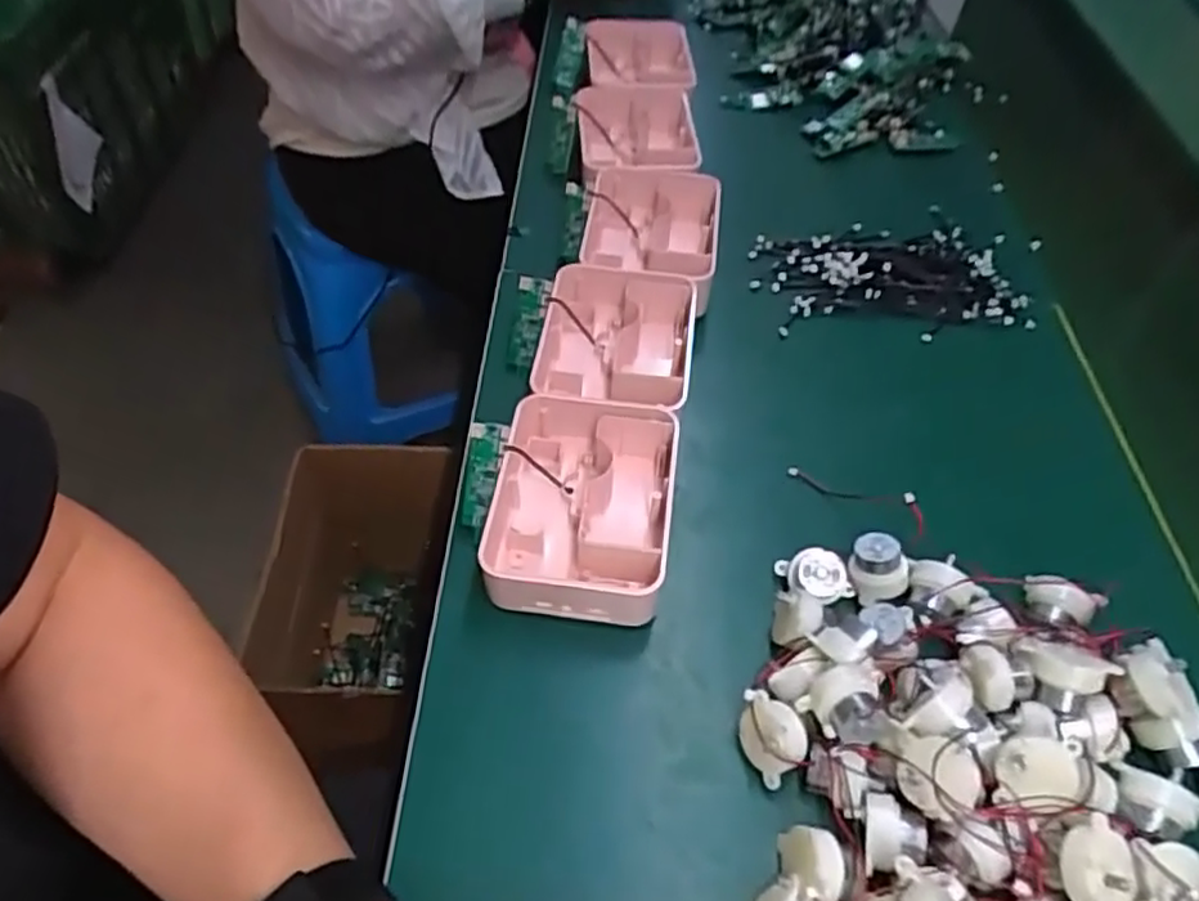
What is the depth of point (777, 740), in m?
0.375
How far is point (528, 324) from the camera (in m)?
0.549
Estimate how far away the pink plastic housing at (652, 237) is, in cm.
62.6
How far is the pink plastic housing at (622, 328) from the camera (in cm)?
54.3
